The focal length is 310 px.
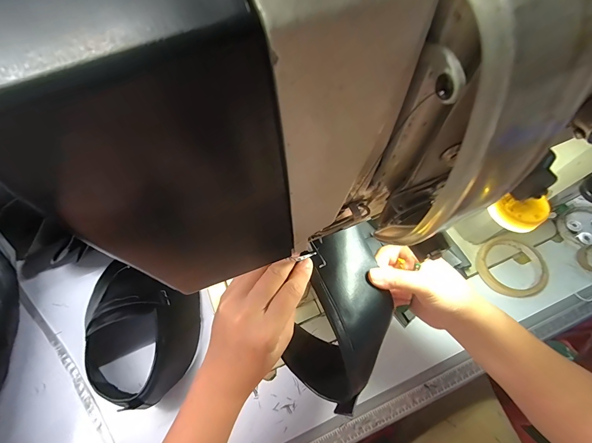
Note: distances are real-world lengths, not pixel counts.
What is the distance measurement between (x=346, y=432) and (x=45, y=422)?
395 mm

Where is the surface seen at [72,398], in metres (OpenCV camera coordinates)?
(-0.306, 0.243, 0.418)

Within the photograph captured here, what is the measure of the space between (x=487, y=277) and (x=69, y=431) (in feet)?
1.992

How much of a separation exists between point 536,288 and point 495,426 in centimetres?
22.7

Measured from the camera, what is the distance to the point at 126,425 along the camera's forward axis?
1.332ft

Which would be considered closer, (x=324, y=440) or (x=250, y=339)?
(x=250, y=339)

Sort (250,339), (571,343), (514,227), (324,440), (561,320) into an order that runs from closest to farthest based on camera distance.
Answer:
(514,227) → (250,339) → (324,440) → (561,320) → (571,343)

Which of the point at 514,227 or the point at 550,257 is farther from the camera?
the point at 550,257

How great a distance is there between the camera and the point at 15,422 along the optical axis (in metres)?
0.402

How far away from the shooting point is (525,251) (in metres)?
0.460

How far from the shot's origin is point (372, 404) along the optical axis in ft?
1.292

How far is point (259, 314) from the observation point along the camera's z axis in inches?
9.40

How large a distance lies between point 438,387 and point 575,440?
134 millimetres

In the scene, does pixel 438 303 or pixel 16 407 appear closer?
pixel 438 303

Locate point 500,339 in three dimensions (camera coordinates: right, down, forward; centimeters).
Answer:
(18.9, 11.0, 28.3)

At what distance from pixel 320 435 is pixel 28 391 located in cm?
40.4

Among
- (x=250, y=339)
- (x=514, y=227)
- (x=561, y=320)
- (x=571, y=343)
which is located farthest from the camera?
(x=571, y=343)

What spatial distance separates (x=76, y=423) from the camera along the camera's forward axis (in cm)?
40.3

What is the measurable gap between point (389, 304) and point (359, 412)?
19.0 cm

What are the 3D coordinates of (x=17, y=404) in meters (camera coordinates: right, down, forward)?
(-0.377, 0.248, 0.414)

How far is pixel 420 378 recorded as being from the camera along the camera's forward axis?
405 millimetres

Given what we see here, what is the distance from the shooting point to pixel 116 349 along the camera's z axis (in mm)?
460

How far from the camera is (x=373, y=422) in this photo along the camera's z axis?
0.392 meters
